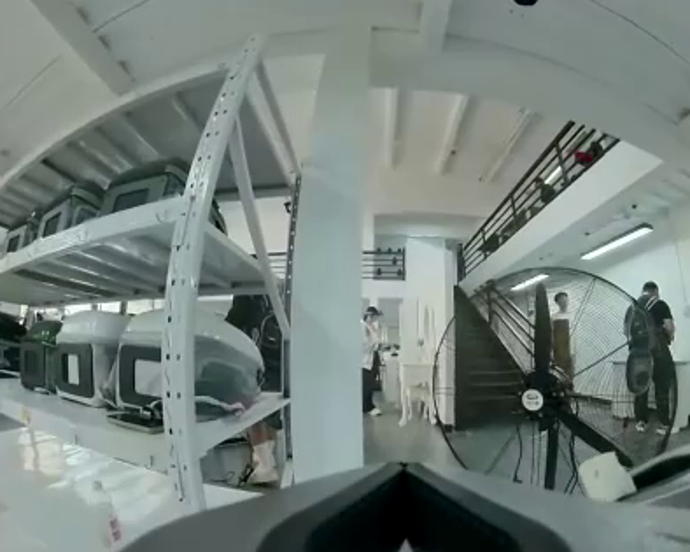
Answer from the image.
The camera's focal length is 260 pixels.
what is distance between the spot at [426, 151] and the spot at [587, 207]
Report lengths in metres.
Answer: 4.26
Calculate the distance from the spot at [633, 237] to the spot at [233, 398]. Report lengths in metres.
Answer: 3.77
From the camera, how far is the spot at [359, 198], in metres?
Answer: 0.91
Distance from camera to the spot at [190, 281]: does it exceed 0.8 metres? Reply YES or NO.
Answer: NO.
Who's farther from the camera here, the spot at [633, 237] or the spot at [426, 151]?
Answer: spot at [426, 151]
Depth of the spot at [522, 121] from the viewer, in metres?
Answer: 4.00
